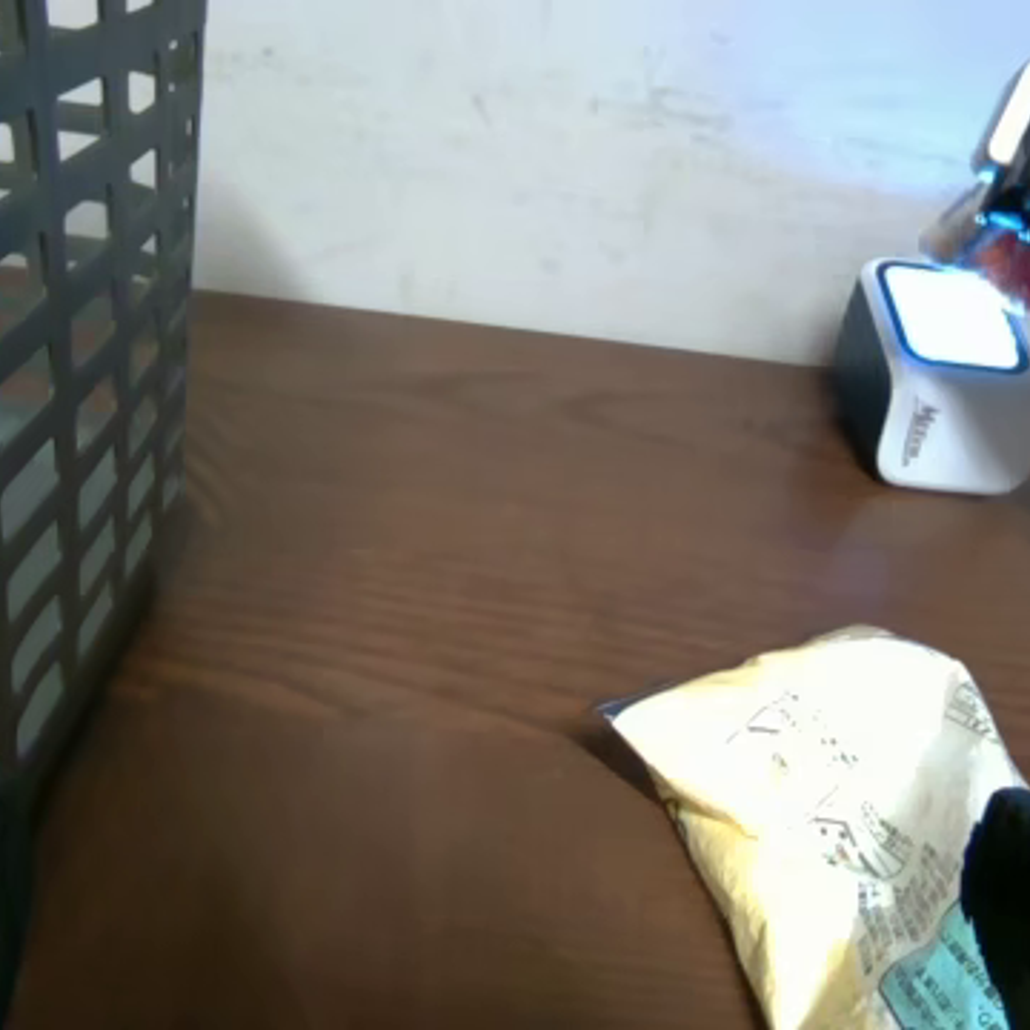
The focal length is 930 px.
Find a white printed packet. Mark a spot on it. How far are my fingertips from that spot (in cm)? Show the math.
Where the fingertips would meet: pixel (502, 846), depth ≈ 9.5 cm
White printed packet: pixel (828, 759), depth ≈ 26.3 cm
Forward = object depth − fingertip depth = 26.3 − 9.5 = 16.8 cm
Right of the fingertips ≈ 9.1 cm
Down from the fingertips ≈ 3.5 cm
Distance = √(forward² + right² + down²) = √(16.8² + 9.1² + 3.5²) = 19.4 cm
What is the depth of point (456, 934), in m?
0.248
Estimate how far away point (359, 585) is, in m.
0.361
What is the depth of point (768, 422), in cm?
52.4
